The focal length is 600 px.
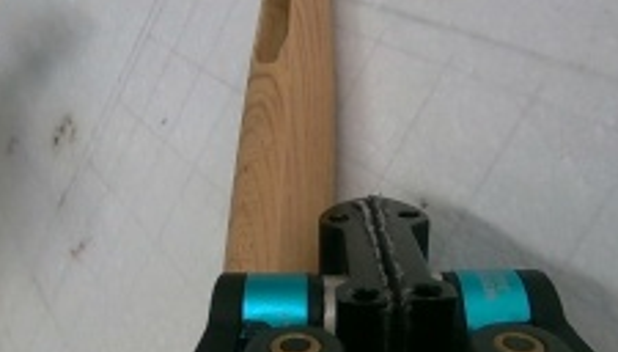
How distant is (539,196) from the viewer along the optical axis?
0.094m

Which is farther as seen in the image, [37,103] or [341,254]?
[37,103]

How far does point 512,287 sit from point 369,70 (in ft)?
0.219

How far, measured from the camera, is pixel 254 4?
0.543ft

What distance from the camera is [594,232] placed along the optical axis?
8.7 centimetres

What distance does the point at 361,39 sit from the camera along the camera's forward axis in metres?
0.133

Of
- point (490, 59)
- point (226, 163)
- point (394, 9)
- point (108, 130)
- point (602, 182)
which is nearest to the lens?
point (602, 182)

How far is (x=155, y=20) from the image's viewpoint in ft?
0.667

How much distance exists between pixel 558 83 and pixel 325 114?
4.7 cm

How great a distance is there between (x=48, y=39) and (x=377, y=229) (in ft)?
0.764

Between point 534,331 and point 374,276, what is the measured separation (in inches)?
0.80

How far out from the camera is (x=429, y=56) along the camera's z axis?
118mm

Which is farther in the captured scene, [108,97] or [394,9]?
[108,97]

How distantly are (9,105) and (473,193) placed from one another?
252 millimetres

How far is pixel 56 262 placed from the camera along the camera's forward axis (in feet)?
0.672

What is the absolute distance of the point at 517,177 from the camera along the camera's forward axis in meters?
0.098

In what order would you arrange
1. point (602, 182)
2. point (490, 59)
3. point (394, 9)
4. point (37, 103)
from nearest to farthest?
point (602, 182)
point (490, 59)
point (394, 9)
point (37, 103)

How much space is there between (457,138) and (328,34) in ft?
0.138

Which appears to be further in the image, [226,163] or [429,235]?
[226,163]

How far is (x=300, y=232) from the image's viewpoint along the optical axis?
103 millimetres

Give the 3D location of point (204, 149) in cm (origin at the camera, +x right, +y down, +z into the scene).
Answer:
(-2.8, -0.7, 16.2)

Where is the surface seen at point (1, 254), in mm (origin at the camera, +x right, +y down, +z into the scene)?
(-126, 32, 241)

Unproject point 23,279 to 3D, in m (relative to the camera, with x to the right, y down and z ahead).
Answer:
(-0.107, 0.039, 0.220)
